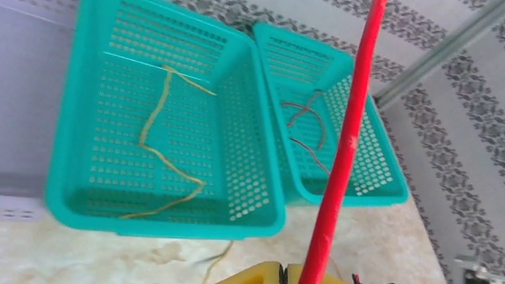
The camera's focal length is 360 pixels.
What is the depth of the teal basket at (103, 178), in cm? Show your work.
Real size ~ 25.7 cm
Edges: (63, 99), (271, 138)
Size in the image = sqrt((271 - 63)**2 + (138 - 99)**2) = 212 px
Distance from the camera = focal length * real size / size in the image = 360 * 25.7 / 212 = 43.6 cm
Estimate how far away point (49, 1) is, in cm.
49.5
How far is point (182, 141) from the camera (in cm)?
54.4
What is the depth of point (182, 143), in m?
0.542
